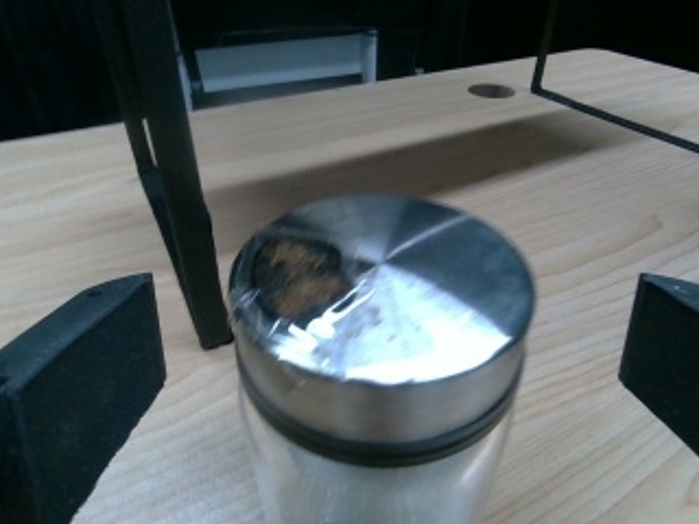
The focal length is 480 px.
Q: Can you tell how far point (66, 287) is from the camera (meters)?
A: 0.279 m
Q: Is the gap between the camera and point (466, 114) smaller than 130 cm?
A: Yes
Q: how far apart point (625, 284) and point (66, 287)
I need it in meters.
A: 0.331 m
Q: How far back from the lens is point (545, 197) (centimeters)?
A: 36.6 cm
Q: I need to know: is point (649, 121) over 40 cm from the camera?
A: Yes
